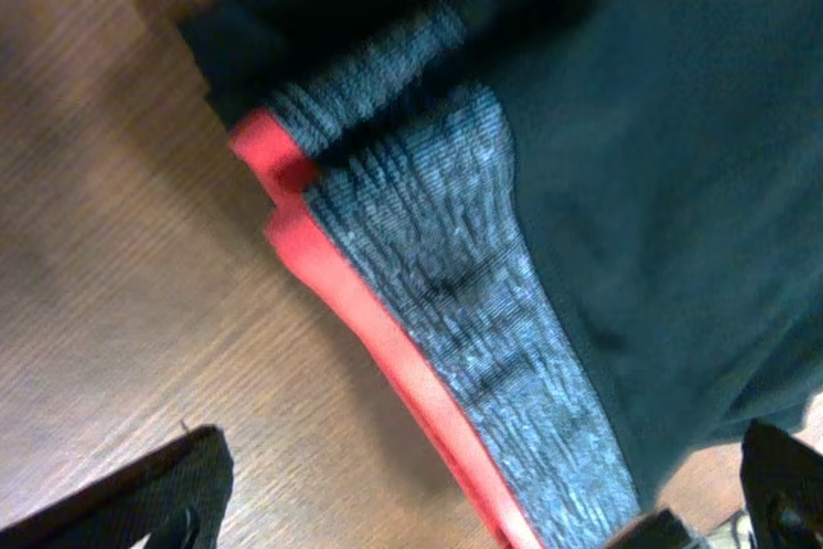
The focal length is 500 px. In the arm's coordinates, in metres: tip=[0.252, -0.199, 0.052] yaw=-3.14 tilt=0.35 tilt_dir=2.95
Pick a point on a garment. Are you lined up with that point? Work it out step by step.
Garment: at (595, 185)
Going straight down, the gripper lands at: (392, 287)
Error right in the image ≈ 0.063 m
Error up in the image ≈ 0.028 m
Image right, in the arm's axes = (cos(yaw), sin(yaw)) = (cos(-3.14), sin(-3.14)) = (-1.000, -0.002)
Image up, in the arm's axes = (-sin(yaw), cos(yaw)) = (0.002, -1.000)
Move = error right × image right + error up × image up = 0.063 × (-1.000, -0.002) + 0.028 × (0.002, -1.000) = (-0.063, -0.028) m
New position = tip + move = (0.252, -0.199) + (-0.063, -0.028) = (0.189, -0.227) m
Length of the move = √((-0.063)² + (-0.028)²) = 0.069 m
Lined up (within 0.02 m)? 0.069 ≥ 0.02, so no
